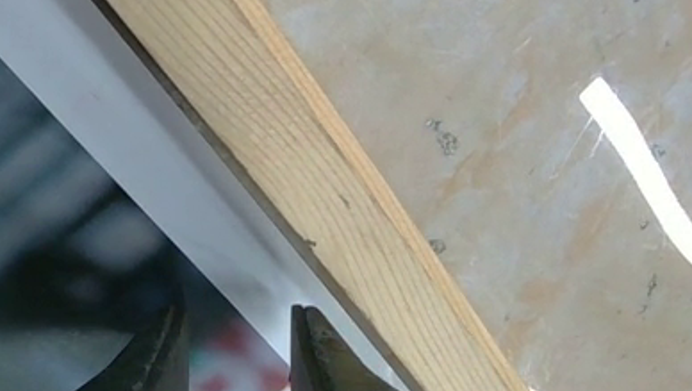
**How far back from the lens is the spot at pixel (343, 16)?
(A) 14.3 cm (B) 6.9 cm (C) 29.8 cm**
(A)

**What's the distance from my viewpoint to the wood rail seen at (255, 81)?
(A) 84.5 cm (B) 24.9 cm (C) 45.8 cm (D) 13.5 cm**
(D)

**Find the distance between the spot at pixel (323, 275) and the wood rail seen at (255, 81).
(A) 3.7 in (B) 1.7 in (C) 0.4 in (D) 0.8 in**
(B)

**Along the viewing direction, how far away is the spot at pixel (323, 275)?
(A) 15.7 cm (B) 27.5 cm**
(A)

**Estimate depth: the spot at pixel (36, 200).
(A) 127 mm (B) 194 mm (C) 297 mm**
(A)

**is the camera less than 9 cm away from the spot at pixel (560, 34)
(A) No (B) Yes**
(A)

